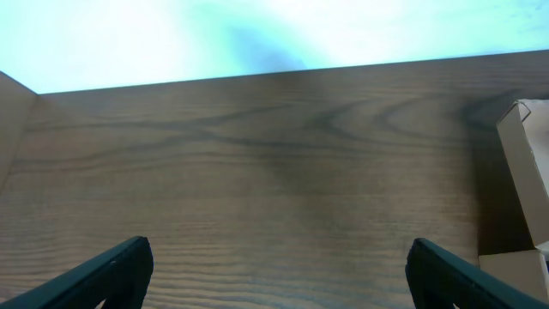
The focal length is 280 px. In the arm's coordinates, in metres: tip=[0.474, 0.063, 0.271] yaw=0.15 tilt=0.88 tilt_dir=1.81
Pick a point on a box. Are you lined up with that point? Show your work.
Box: at (524, 163)
Spot straight below the gripper: (300, 271)
Gap right in the image ≈ 0.219 m
Gap up in the image ≈ 0.092 m
Image right, in the arm's axes = (cos(yaw), sin(yaw)) = (cos(0.15), sin(0.15)) = (0.989, 0.149)
Image up, in the arm's axes = (-sin(yaw), cos(yaw)) = (-0.149, 0.989)
Move = gap right × image right + gap up × image up = 0.219 × (0.989, 0.149) + 0.092 × (-0.149, 0.989) = (0.203, 0.124) m
Target = tip + move = (0.474, 0.063) + (0.203, 0.124) = (0.677, 0.187) m
Length of the move = √(0.203² + 0.124²) = 0.238 m
Lined up (within 0.02 m)? 0.238 ≥ 0.02, so no
